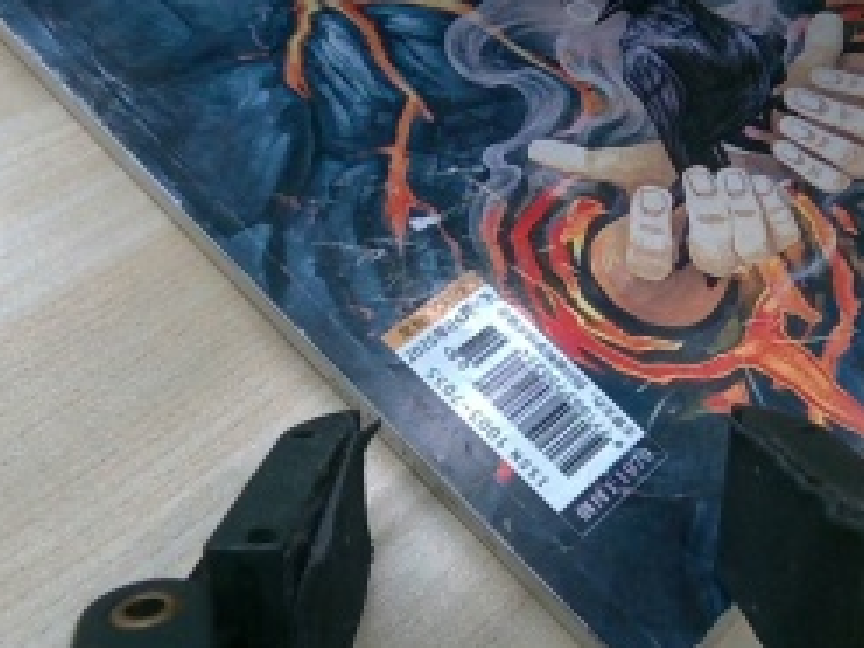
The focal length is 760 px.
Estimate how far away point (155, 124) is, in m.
0.14
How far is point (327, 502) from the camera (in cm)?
7.8
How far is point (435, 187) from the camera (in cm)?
14.2
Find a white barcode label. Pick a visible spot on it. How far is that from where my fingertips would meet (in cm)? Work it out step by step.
Where the fingertips would meet: at (550, 464), depth ≈ 11.4 cm
White barcode label: at (540, 411), depth ≈ 12.2 cm
Forward = object depth - fingertip depth = 12.2 - 11.4 = 0.8 cm
Right of the fingertips ≈ -0.1 cm
Down from the fingertips ≈ -0.8 cm
Straight-line distance = sqrt(forward^2 + right^2 + down^2) = sqrt(0.8^2 + (-0.1)^2 + (-0.8)^2) = 1.1 cm
